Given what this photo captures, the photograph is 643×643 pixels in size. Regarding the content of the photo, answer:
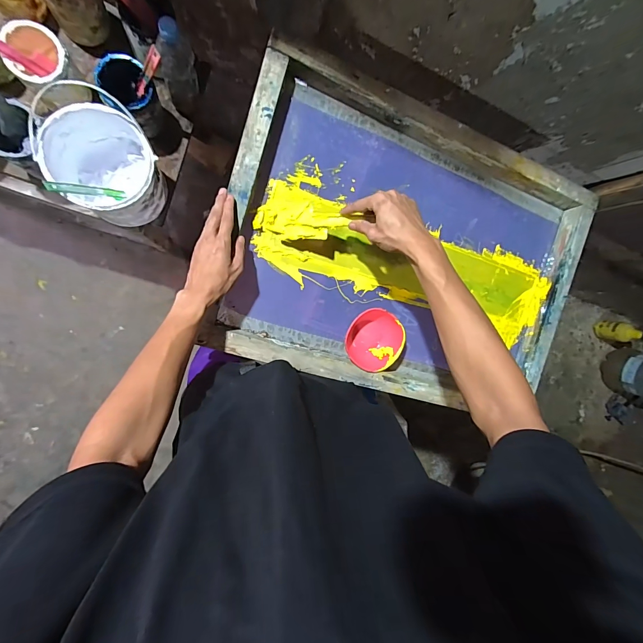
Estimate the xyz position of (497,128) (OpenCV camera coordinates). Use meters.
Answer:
(0.478, -0.526, 0.908)

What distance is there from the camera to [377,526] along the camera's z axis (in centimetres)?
24.6

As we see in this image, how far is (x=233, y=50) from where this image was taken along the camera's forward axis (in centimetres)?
97.8

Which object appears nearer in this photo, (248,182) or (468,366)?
(468,366)

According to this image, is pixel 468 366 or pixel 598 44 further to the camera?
pixel 598 44

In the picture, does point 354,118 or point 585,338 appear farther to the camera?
point 585,338

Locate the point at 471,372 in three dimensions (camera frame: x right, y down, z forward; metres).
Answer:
(0.185, 0.063, 0.411)

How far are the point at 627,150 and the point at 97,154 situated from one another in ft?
4.23

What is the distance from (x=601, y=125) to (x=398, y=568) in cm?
104.3

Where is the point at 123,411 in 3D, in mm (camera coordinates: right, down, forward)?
(-211, 96, 356)

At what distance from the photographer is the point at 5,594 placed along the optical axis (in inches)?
7.96

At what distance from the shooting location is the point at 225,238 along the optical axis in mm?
504

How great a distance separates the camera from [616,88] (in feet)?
2.25

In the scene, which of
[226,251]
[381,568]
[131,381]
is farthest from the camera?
[226,251]

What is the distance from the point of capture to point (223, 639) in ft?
0.54

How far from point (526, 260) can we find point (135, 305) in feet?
4.36

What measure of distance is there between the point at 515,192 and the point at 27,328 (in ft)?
5.46

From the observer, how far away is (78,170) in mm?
743

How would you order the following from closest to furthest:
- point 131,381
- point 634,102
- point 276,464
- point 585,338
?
point 276,464 < point 131,381 < point 634,102 < point 585,338

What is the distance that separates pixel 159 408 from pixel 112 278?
3.697ft

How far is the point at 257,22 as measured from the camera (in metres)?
0.85

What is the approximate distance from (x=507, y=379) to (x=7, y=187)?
42.54 inches

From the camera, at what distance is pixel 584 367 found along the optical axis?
226.6 cm
